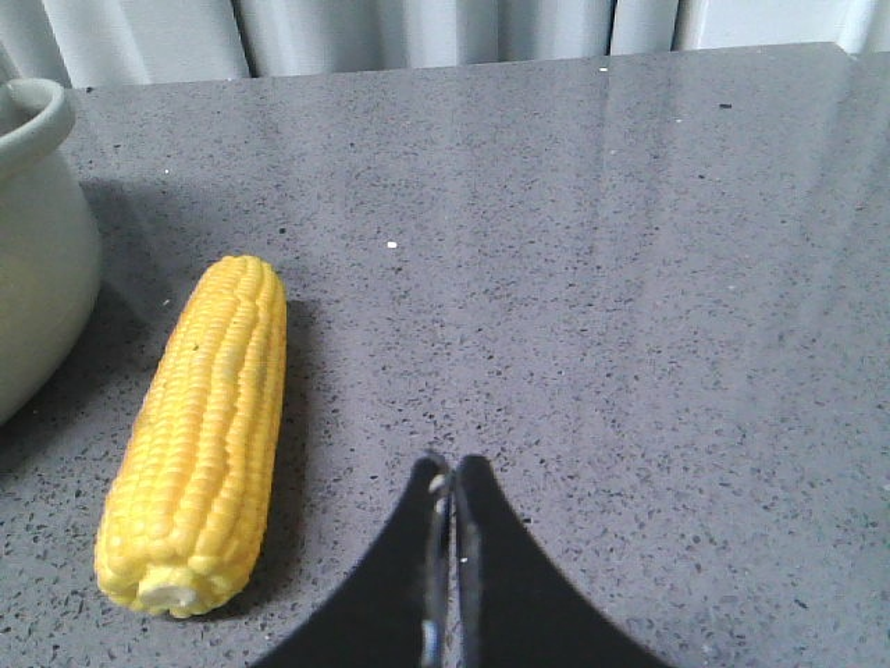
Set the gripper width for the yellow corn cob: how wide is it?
1.9 in
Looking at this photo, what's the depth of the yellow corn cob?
7.9 in
